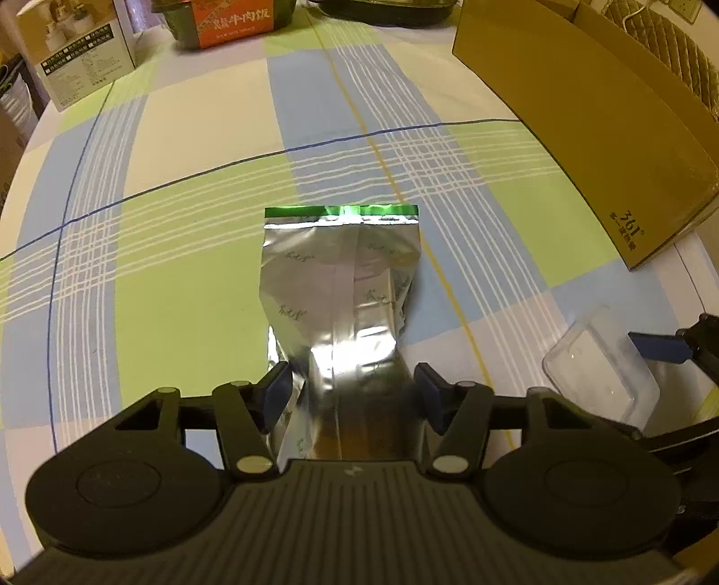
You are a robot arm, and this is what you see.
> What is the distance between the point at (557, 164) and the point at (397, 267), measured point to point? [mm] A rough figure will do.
239mm.
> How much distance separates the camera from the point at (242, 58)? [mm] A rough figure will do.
316mm.
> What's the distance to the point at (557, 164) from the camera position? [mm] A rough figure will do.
267mm.
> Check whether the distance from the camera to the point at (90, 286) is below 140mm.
No.
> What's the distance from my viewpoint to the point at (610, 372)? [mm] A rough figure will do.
184mm.
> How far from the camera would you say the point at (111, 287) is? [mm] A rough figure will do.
195mm.
